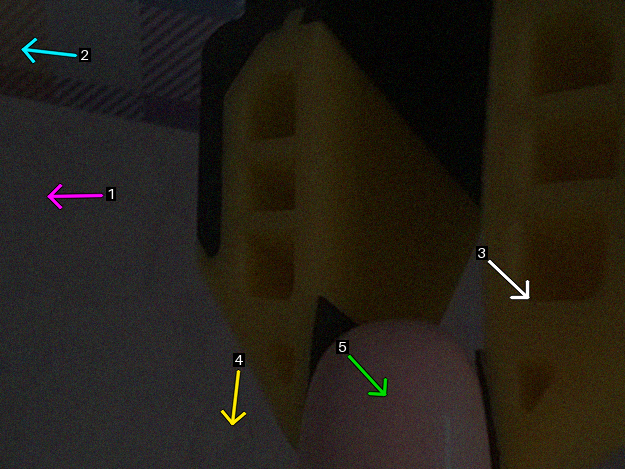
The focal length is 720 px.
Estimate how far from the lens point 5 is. approximately 0.067 m
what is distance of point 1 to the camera approximately 0.573 m
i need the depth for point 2 approximately 0.735 m
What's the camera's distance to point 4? approximately 0.422 m
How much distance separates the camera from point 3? approximately 0.079 m
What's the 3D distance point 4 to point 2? approximately 0.481 m
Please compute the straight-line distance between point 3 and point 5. approximately 0.022 m
